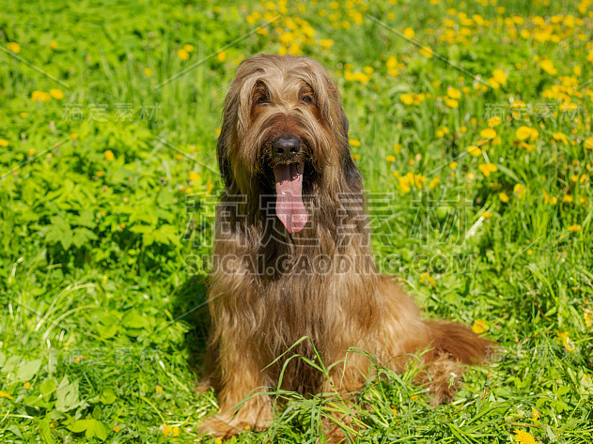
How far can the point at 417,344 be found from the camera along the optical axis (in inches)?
131

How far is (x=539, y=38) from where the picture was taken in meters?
5.16

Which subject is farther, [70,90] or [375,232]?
[70,90]

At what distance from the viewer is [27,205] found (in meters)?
4.05

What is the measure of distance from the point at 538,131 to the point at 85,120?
3.63 metres

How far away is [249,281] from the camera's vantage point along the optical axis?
9.72 feet

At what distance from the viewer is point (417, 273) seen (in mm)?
4052

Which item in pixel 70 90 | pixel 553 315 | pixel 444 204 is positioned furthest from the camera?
pixel 70 90

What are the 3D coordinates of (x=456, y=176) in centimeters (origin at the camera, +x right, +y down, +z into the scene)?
(125, -35, 434)

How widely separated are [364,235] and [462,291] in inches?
52.5

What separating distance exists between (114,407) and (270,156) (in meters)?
1.71

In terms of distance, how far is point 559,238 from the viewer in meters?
3.80

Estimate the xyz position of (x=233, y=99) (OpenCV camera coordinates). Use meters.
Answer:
(-0.32, -0.62, 2.88)

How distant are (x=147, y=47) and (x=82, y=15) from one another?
1042mm

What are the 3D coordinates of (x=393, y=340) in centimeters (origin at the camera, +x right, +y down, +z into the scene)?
(57, 69, 325)

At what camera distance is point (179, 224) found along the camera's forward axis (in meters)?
4.14

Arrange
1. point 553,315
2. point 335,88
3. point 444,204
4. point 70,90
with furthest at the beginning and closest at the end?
point 70,90, point 444,204, point 553,315, point 335,88

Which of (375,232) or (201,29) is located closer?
(375,232)

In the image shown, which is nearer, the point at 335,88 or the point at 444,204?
the point at 335,88

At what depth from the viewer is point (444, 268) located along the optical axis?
4.06 m

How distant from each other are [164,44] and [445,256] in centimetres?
374

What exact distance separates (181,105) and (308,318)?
127 inches

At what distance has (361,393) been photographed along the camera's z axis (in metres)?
3.00
